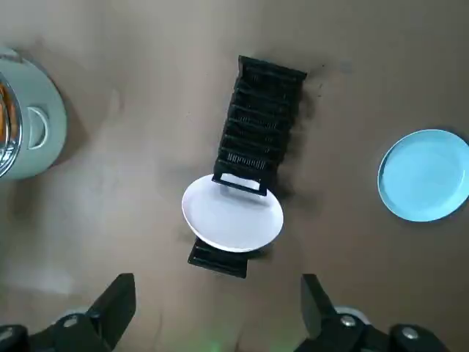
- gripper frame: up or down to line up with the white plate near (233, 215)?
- Down.
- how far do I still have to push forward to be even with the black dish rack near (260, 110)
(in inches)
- Approx. 15.4 inches.
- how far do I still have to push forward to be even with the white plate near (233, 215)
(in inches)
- Approx. 14.6 inches.
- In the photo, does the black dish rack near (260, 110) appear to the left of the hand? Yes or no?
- No.
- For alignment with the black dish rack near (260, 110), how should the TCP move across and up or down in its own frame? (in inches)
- Right 2.1 inches, up 5.3 inches.
